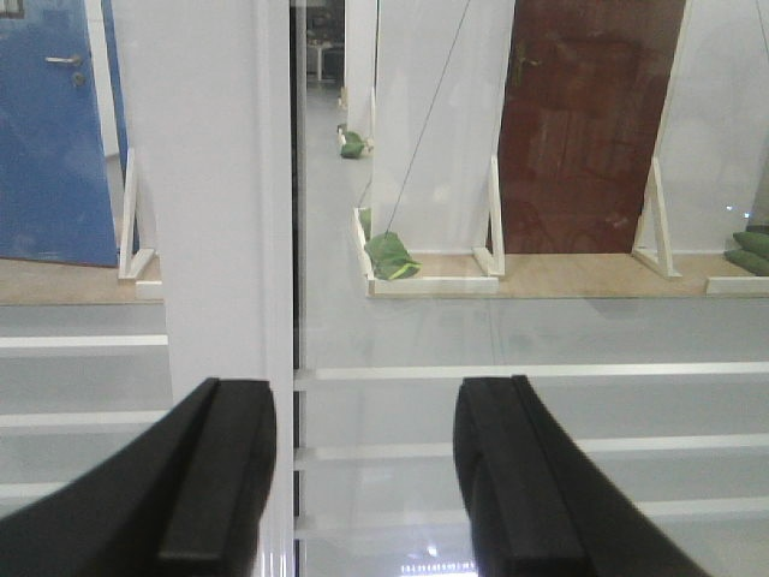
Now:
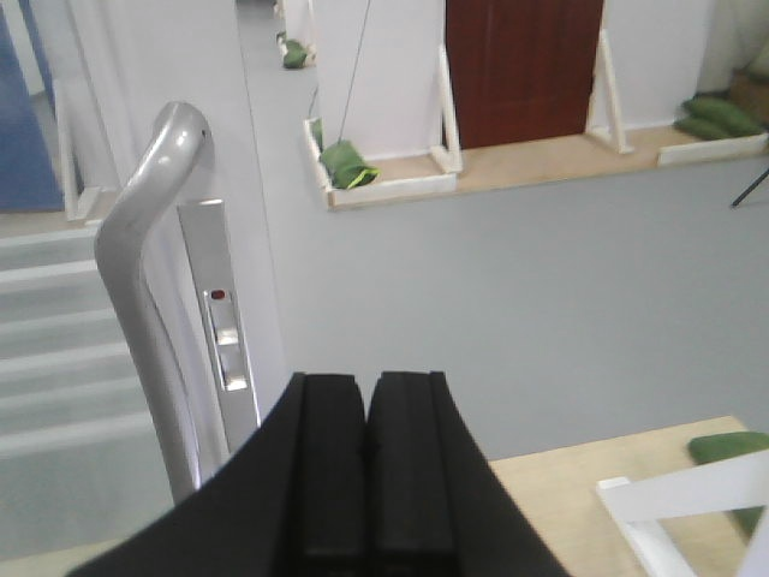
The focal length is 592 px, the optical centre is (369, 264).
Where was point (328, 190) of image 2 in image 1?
[370, 278]
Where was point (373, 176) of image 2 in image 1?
[415, 270]
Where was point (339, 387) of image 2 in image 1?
on the gripper
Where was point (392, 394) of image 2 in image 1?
on the gripper
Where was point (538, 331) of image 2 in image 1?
hidden
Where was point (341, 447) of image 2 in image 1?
on the gripper
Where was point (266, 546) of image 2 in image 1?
on the gripper
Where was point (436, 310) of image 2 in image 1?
hidden
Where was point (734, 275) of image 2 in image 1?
out of view
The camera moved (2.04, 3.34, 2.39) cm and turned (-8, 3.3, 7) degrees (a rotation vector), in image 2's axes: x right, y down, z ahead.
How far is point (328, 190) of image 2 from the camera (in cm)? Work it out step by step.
In image 1: (370, 278)
Lens distortion: small
With the camera's turn undone = (370, 278) rotated by (8, -3.3, -7) degrees = (332, 197)
Disparity in y = 197 - 190 = 7 px, too small to triangulate
Depth by eye ~ 281.2 cm
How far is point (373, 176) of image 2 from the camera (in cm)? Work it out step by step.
In image 1: (415, 270)
Lens distortion: small
With the camera's turn undone = (415, 270) rotated by (8, -3.3, -7) degrees = (376, 184)
Disparity in y = 184 - 176 = 8 px, too small to triangulate
Depth by eye ~ 281.8 cm
